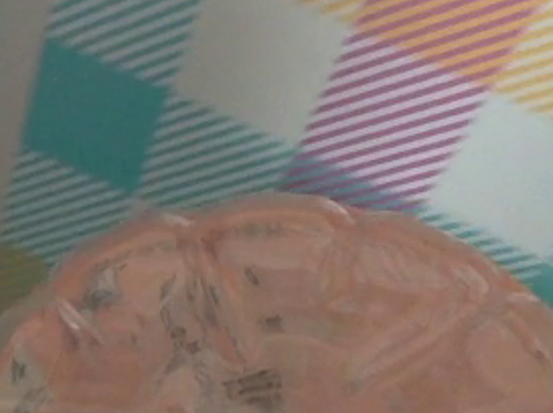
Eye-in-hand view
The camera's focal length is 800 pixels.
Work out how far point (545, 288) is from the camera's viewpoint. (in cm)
roughly 51.4 cm
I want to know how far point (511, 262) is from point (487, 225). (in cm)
roughly 3.1 cm
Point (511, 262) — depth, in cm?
roughly 51.0 cm
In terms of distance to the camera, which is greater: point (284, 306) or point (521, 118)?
point (521, 118)
